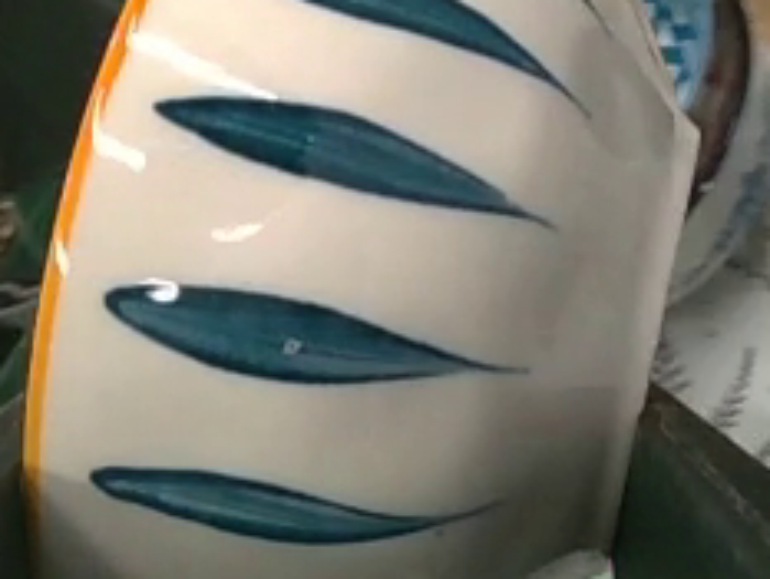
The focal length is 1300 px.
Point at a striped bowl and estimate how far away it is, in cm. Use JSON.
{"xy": [368, 226], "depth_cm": 11.0}
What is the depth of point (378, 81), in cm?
11.3
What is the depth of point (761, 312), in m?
0.372
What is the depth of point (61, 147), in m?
0.301
